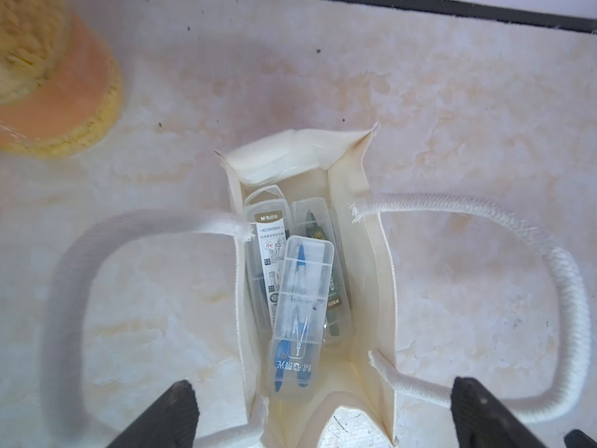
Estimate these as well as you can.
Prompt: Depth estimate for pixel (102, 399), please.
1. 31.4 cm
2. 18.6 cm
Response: 1. 31.4 cm

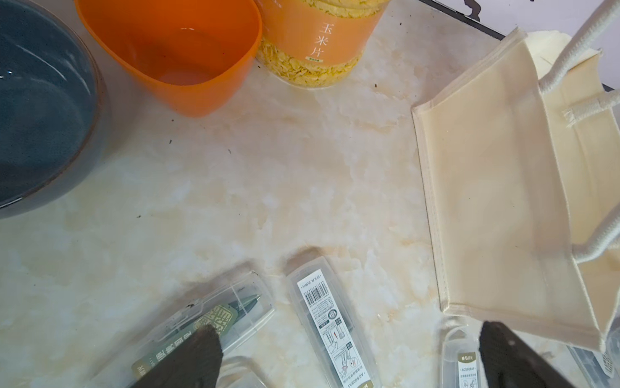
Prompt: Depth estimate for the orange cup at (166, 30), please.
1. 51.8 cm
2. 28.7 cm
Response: 2. 28.7 cm

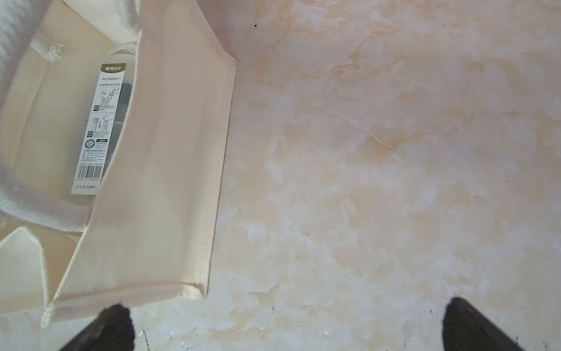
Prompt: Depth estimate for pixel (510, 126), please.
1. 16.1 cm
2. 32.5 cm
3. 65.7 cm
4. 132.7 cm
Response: 2. 32.5 cm

